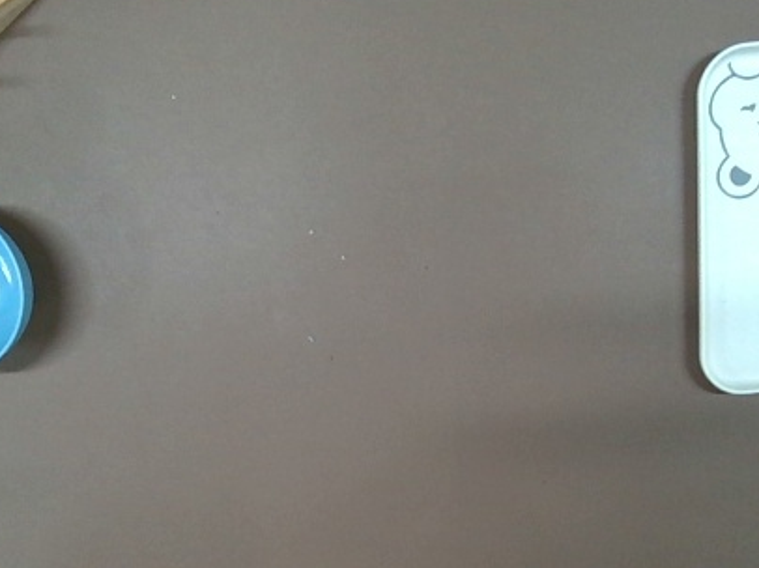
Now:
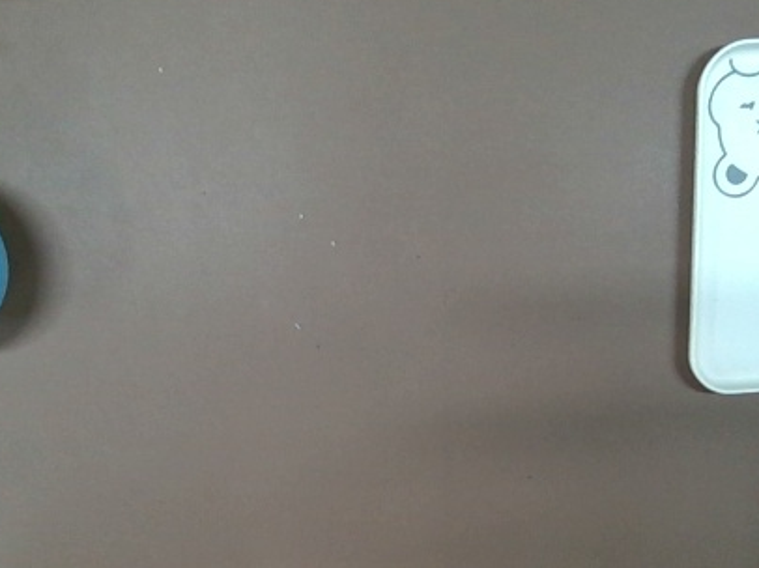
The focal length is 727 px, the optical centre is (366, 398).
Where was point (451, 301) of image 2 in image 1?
[460, 310]
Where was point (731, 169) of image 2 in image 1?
[735, 170]
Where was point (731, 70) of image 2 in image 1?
[731, 73]
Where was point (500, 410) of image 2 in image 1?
[511, 416]
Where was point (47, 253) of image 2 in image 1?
[70, 275]
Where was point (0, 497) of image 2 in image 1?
[29, 512]
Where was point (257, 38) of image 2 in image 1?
[264, 63]
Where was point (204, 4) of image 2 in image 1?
[213, 33]
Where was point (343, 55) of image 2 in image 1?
[347, 75]
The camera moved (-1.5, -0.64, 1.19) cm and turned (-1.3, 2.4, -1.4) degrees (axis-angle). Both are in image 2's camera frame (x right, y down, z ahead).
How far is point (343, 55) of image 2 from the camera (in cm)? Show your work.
In image 1: (347, 75)
Lens distortion: small
Corrected for the turn = (347, 75) rotated by (1.3, -2.4, 1.4) degrees = (324, 54)
Parallax in x = 324 − 343 = -19 px
Pixels from centre = 324 − 366 = -42 px
Depth = (focal length × move right − pixels from centre × move ahead) ÷ parallax = (727 × (-1.5) − (-42) × 1.19) ÷ (-19) = (-1090.5 − (-49.98)) ÷ (-19) = -1040.52 ÷ (-19) = 54.8 cm
